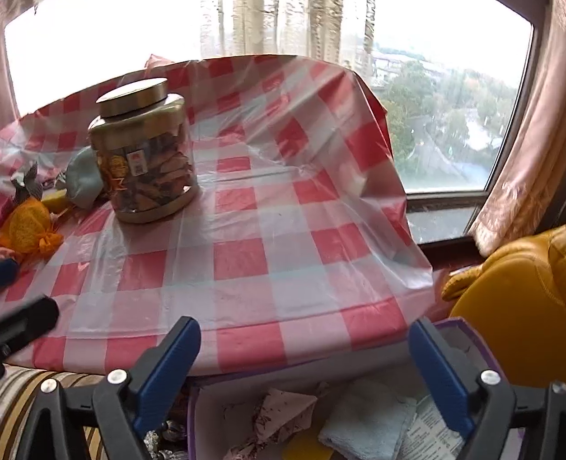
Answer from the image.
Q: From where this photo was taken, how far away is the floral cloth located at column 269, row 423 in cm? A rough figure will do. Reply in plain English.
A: Depth: 23 centimeters.
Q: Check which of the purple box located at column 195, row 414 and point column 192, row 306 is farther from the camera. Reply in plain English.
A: The farther one is point column 192, row 306.
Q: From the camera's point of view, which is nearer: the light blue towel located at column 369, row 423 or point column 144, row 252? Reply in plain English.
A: Pretty sure it's the light blue towel located at column 369, row 423.
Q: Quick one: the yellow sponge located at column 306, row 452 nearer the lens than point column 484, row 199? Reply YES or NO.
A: YES
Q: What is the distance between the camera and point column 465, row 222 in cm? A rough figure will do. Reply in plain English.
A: It's about 116 centimeters away.
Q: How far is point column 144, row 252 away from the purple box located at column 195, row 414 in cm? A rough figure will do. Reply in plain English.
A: I'd say 19 centimeters.
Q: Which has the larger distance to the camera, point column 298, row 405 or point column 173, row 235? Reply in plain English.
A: Farther: point column 173, row 235
